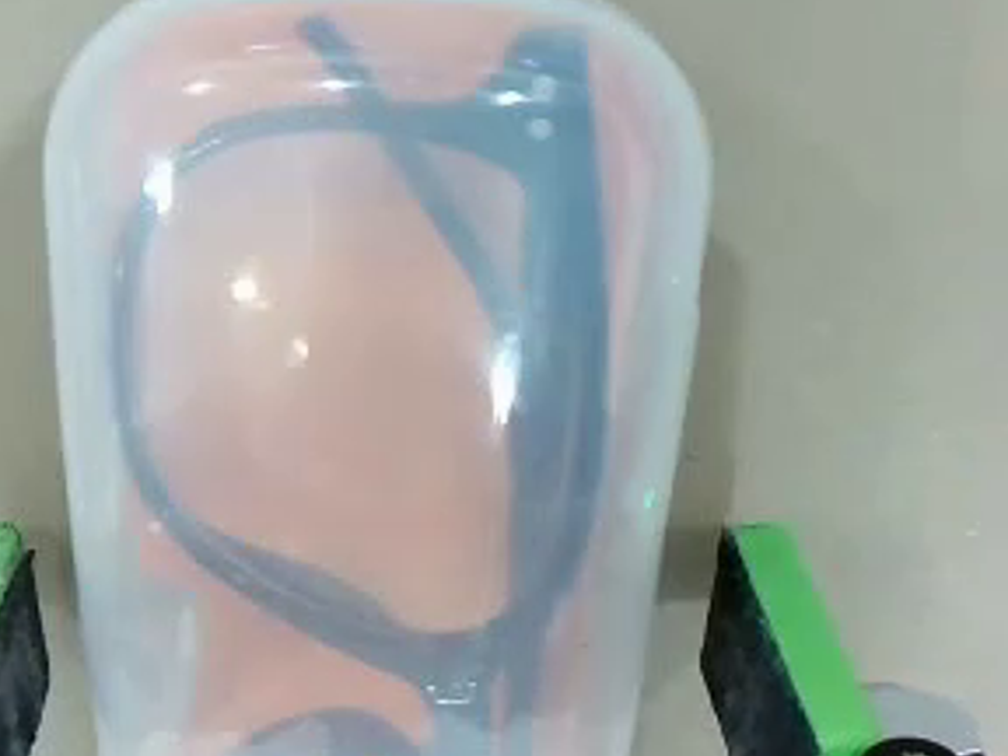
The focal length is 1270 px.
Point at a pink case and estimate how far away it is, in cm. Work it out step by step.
Pixel: (376, 341)
Opposite edges: (68, 483), (670, 483)
Size in pixels = 670 - 68 = 602 px
True size ≈ 6.8 cm
Distance = focal length × true size / size in pixels = 1270 × 6.8 / 602 = 14.3 cm
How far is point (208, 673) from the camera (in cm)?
14.1
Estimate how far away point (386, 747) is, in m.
0.140
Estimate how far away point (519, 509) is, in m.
0.134
